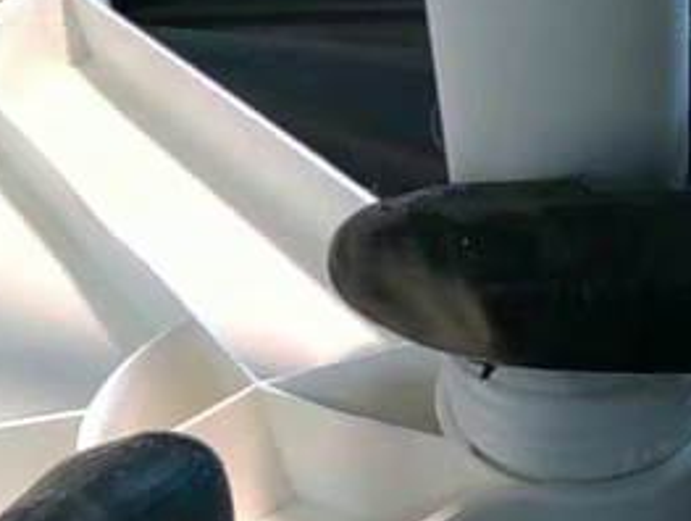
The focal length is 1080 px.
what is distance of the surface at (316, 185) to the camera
About 25 centimetres.
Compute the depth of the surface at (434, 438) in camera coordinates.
It's 17 centimetres away.
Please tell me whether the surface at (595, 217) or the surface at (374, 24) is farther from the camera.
The surface at (374, 24) is the farther one.
